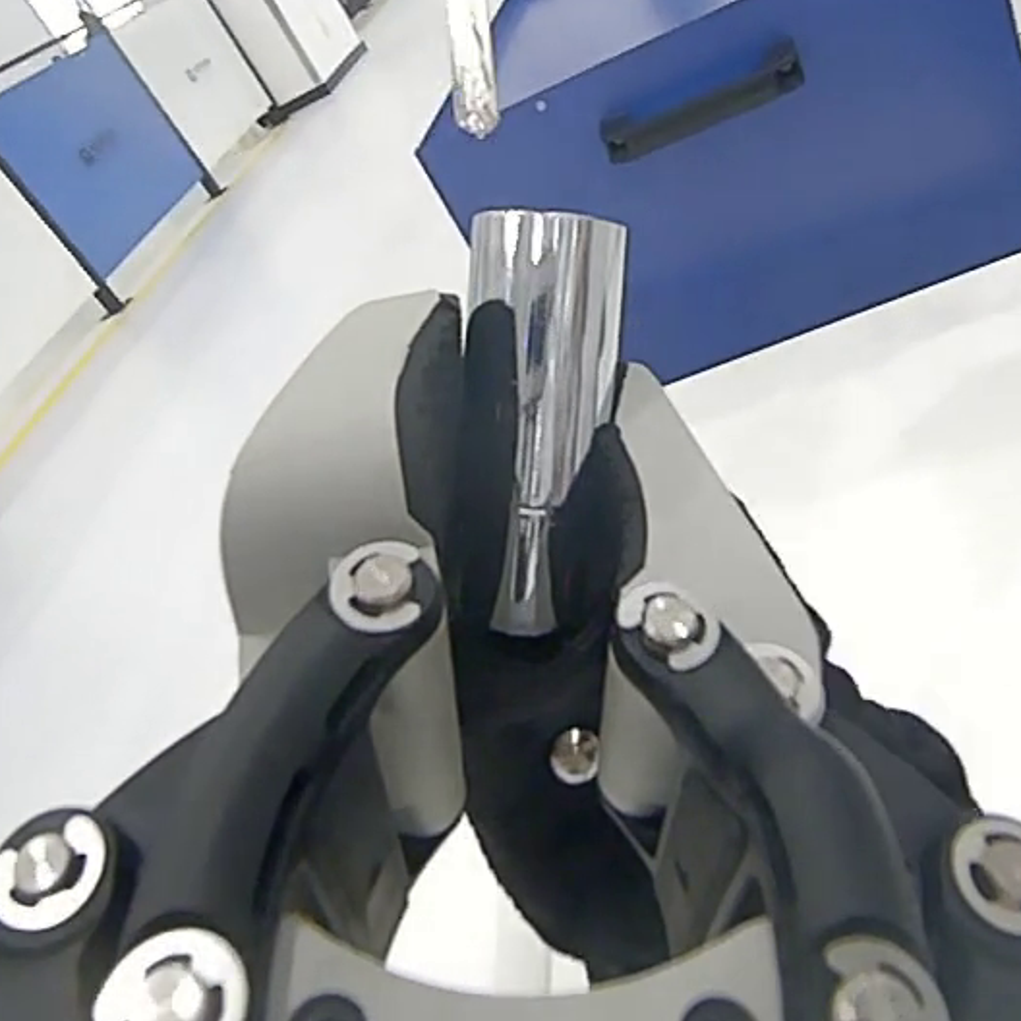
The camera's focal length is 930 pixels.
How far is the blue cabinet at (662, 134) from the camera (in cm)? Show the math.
Physical size ≈ 40.5 cm
Endpoints: (449, 212), (1011, 9)
Size in pixels = sqrt((1011 - 449)^2 + (212 - 9)^2) = 598 px
Depth = focal length * physical size / size in pixels = 930 * 40.5 / 598 = 63.0 cm
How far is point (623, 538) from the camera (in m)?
0.099
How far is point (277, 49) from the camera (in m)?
6.351
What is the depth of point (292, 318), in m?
3.091
